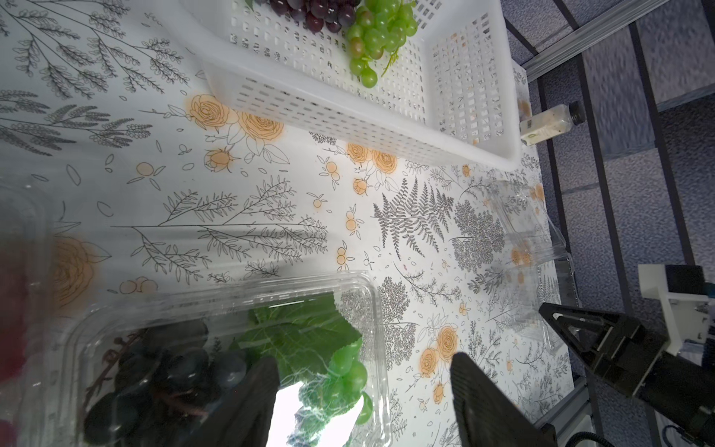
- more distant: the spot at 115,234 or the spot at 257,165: the spot at 257,165
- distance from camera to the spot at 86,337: 0.150 meters
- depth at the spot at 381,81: 0.324 meters
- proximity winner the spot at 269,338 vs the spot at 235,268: the spot at 269,338
